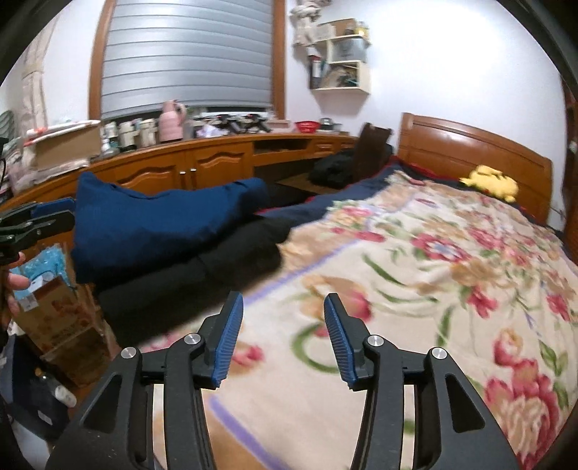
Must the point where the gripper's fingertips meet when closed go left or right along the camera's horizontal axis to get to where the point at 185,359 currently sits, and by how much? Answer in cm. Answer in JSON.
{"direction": "left", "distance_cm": 3.4}

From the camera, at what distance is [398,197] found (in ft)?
3.184

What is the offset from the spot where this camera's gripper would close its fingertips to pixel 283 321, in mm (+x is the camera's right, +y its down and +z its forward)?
(1, 92, 205)

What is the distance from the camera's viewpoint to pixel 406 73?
1.311 metres

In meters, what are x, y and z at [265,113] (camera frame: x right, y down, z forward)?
(-0.140, -1.083, 1.686)

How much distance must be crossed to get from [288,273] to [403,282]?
0.809 ft

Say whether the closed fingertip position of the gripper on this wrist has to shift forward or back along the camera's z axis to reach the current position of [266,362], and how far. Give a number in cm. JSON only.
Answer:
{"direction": "forward", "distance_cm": 13.1}

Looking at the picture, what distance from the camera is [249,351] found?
0.274 m

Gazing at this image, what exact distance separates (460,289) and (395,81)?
195.4 cm

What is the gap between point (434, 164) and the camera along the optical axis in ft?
4.537

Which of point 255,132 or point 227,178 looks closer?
point 227,178

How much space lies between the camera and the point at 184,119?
101.3 cm

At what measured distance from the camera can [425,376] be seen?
57 millimetres

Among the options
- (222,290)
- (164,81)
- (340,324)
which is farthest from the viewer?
(164,81)

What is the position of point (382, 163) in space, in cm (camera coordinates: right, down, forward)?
(73.0, -55.5, 144.5)

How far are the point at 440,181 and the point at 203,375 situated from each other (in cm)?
167.2

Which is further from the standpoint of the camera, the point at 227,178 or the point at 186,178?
the point at 227,178

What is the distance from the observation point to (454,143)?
123.1 cm

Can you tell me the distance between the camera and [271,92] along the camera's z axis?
5.337 ft

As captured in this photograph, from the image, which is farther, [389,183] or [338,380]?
[389,183]

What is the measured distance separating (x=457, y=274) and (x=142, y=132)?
144.0cm

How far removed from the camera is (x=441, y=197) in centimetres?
101.8

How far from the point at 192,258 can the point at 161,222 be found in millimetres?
67

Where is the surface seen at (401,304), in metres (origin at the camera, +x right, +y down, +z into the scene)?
(0.218, 0.117, 0.352)

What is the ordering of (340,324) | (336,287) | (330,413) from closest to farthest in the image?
1. (340,324)
2. (330,413)
3. (336,287)

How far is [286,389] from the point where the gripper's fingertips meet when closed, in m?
0.174

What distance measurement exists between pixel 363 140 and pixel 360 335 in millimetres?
1276
